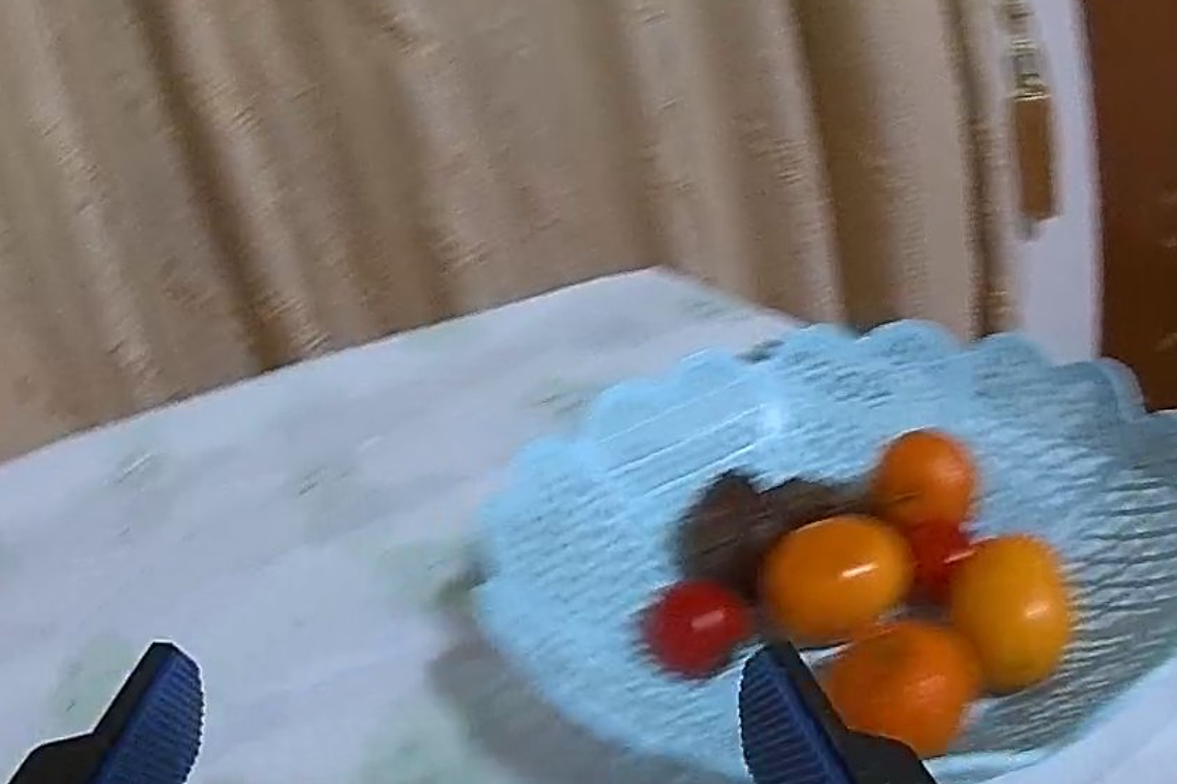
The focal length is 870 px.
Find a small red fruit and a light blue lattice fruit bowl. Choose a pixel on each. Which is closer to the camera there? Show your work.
Small red fruit: pixel (695, 625), depth ~ 23.4 cm
Light blue lattice fruit bowl: pixel (1119, 483), depth ~ 21.0 cm
Depths: 21.0 < 23.4
Closer to the camera: light blue lattice fruit bowl
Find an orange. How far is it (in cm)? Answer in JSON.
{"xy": [1009, 592], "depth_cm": 18.9}
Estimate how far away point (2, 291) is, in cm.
70.7
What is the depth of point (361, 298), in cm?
84.3
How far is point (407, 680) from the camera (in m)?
0.281
